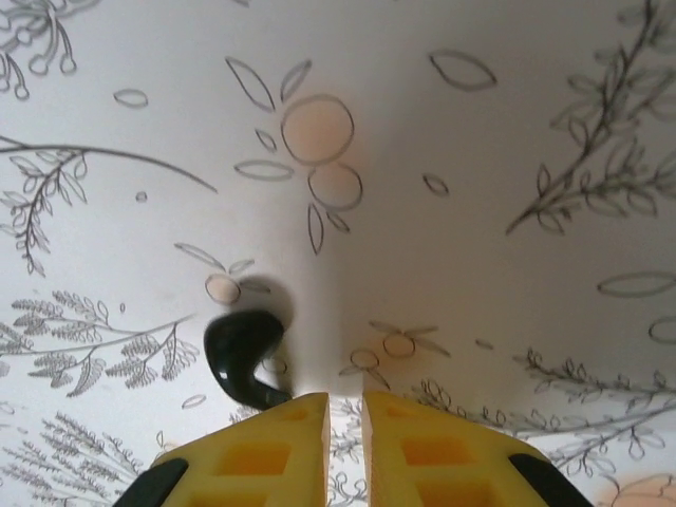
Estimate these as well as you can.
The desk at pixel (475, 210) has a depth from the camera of 6.8 centimetres.
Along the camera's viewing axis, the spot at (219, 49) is 6.6 centimetres out.
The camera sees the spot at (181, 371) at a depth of 11.0 centimetres.
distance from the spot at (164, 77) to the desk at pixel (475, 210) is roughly 5.8 centimetres
